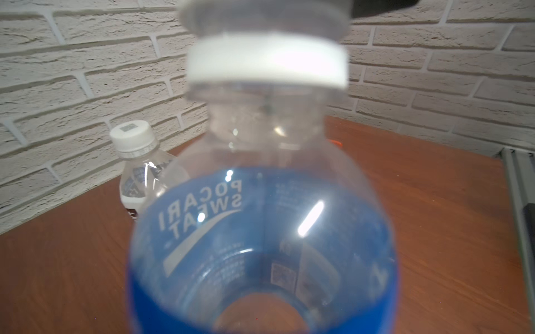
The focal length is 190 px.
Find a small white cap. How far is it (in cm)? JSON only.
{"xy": [134, 140], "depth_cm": 15.1}
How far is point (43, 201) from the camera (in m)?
0.42
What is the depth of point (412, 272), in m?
0.27
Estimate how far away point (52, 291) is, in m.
0.28
